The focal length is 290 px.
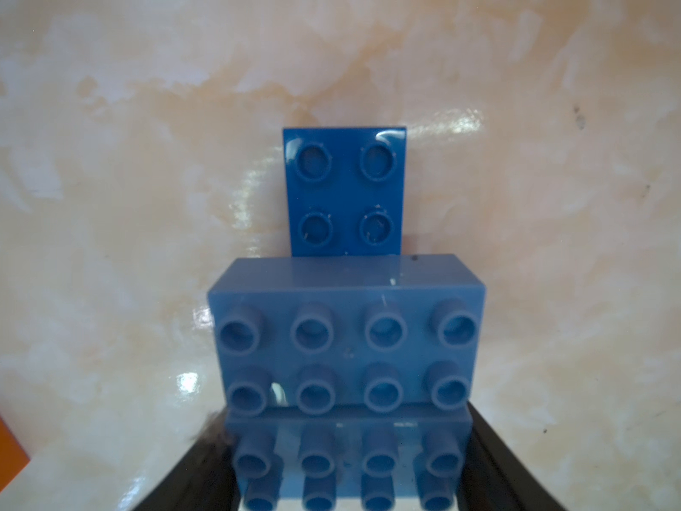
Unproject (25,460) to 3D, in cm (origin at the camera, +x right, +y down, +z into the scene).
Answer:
(-13.8, 8.3, 13.0)

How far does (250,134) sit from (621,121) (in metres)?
0.12

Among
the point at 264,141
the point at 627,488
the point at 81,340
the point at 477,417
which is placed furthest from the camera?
the point at 627,488

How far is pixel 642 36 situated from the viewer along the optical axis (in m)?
0.08

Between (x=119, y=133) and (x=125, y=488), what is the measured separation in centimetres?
15.0

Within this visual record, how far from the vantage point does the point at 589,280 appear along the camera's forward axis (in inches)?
4.28

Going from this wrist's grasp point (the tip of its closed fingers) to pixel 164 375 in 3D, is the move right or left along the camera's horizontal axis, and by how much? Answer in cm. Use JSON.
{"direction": "left", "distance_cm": 7.4}

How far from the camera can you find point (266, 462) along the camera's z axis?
0.07 meters

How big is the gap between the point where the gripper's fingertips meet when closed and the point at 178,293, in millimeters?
72

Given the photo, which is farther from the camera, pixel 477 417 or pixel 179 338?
pixel 179 338

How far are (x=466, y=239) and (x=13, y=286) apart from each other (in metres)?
0.17

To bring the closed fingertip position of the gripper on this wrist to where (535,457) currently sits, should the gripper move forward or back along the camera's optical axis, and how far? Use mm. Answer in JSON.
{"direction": "forward", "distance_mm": 42}

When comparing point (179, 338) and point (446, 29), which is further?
point (179, 338)

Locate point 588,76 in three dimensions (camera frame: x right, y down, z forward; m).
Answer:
(0.078, -0.052, 0.087)

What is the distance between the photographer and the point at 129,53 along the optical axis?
84 mm

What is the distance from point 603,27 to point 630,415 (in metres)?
0.15

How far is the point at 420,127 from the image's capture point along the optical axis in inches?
3.57

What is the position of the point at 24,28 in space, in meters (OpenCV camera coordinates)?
(-0.090, -0.060, 0.081)

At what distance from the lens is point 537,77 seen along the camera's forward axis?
87 millimetres

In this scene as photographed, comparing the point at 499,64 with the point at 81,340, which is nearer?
the point at 499,64

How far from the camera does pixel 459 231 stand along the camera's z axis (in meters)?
0.10

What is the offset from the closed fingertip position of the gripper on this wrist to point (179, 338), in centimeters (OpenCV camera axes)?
(-6.5, -1.8, 1.7)

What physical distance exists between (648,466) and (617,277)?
105 mm

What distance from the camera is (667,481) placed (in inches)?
5.70

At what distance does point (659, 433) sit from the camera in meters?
0.13

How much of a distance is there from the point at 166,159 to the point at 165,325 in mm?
58

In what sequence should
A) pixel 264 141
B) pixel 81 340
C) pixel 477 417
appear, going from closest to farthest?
pixel 477 417 → pixel 264 141 → pixel 81 340
